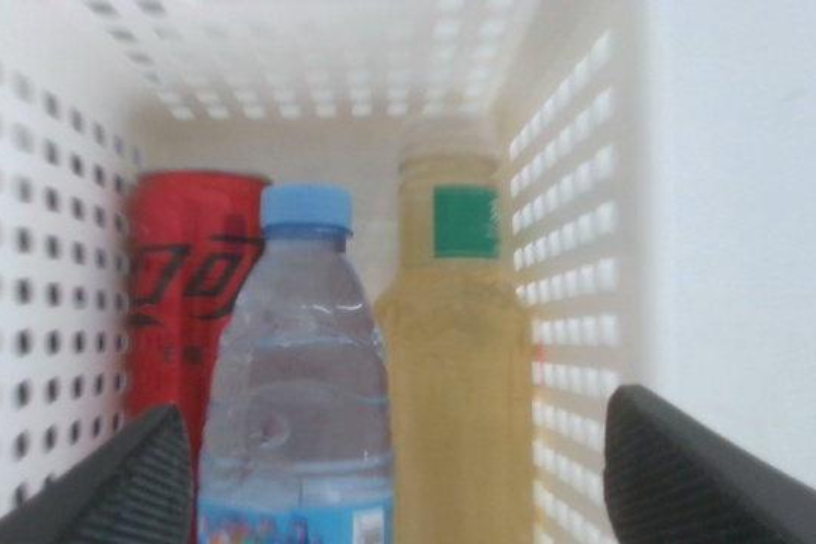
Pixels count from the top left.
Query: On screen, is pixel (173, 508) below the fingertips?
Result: Yes.
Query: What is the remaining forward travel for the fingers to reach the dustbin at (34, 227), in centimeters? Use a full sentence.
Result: The approach depth from the fingertips to the dustbin at (34, 227) is about 10.9 centimeters.
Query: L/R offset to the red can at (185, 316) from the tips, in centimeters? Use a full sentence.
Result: The arm's lateral step to align the jaws with the red can at (185, 316) is 7.8 centimeters left.
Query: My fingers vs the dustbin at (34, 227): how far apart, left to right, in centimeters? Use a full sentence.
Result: The lateral offset of the dustbin at (34, 227) from the gripper fingertips is 11.4 centimeters left.
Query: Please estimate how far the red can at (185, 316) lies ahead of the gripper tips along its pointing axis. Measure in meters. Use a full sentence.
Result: To be level with the red can at (185, 316), the gripper must still advance 0.135 meters.
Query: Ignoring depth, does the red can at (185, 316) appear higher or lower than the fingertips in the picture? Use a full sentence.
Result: The red can at (185, 316) is higher in the picture.
